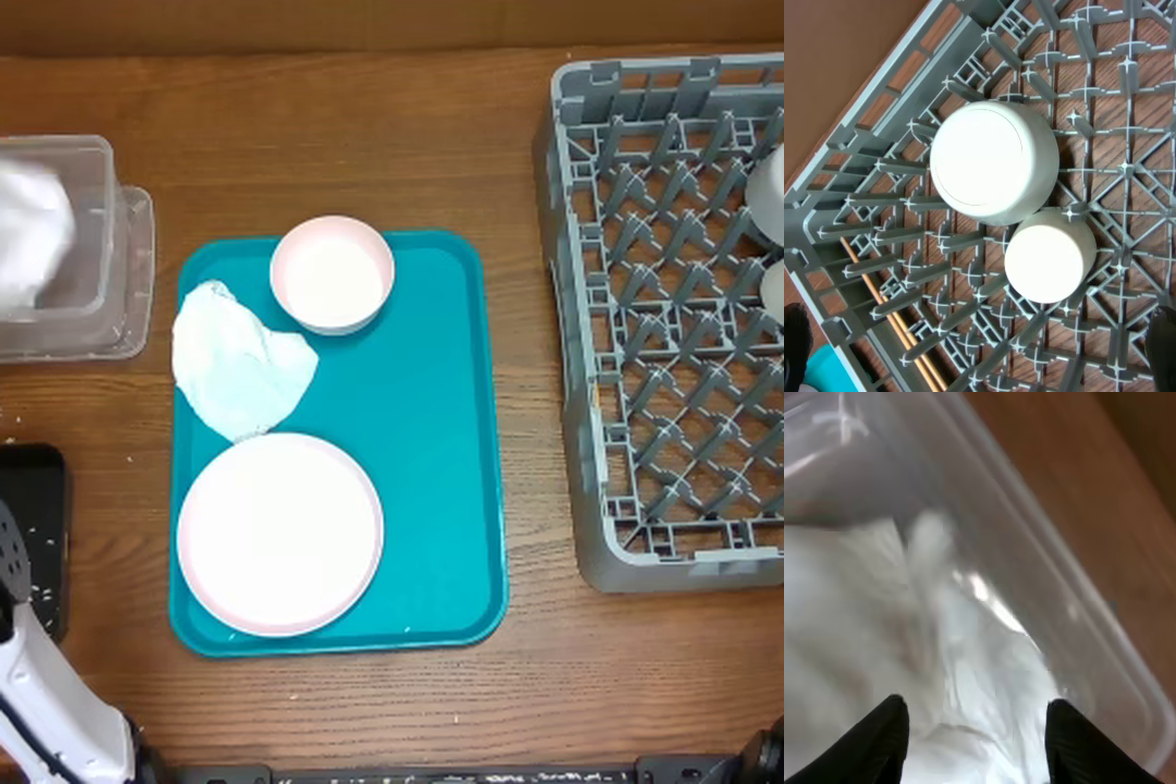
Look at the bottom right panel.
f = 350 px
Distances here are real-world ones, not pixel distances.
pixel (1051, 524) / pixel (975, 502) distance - 0.069 meters
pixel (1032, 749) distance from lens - 0.275 meters
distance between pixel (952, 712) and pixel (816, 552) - 0.152 meters
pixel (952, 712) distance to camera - 0.264 meters
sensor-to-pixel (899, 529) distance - 0.261 meters
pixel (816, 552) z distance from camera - 0.246 meters
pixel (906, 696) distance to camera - 0.259 meters
